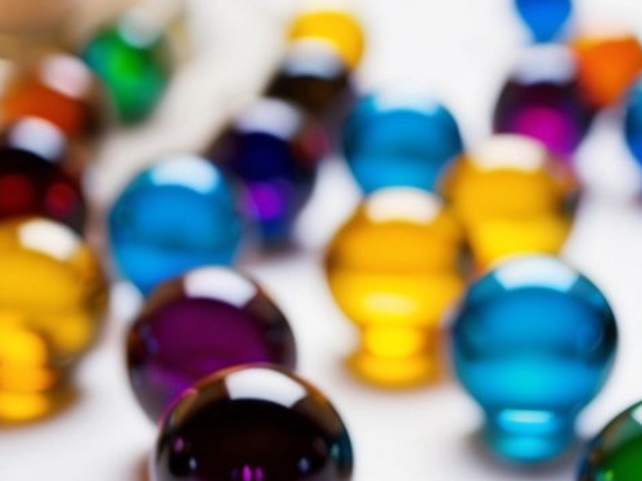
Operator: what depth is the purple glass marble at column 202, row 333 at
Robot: Roughly 46.9 centimeters from the viewpoint.
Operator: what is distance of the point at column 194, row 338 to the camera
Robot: About 46.9 centimeters.
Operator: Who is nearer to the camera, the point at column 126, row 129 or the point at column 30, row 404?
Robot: the point at column 30, row 404
